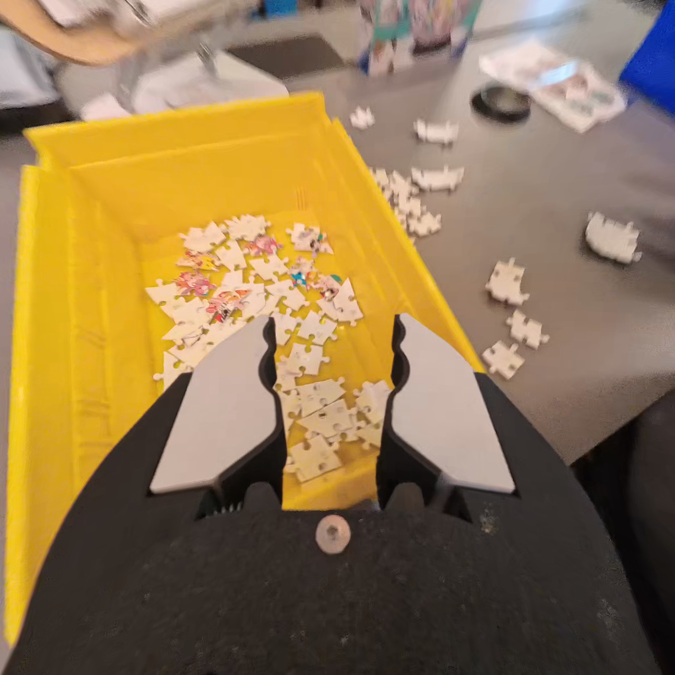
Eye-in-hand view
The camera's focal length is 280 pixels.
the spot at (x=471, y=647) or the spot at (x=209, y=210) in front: The spot at (x=471, y=647).
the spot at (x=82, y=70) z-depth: 39.1 cm.
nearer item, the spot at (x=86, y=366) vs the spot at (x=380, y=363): The spot at (x=86, y=366).
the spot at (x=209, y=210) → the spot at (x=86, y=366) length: 18.5 cm.
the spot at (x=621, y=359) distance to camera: 26.7 cm.
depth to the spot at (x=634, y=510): 25.0 cm.
